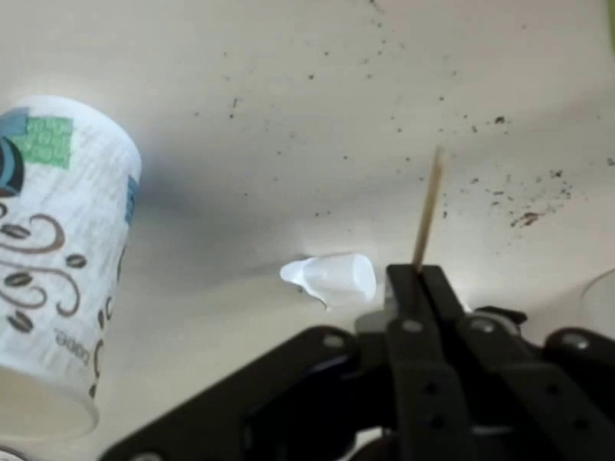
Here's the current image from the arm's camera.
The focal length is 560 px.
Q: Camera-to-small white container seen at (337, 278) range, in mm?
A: 288 millimeters.
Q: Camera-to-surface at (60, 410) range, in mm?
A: 187 millimeters.
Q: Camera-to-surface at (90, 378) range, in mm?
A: 180 millimeters.
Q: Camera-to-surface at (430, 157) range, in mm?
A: 237 millimeters.
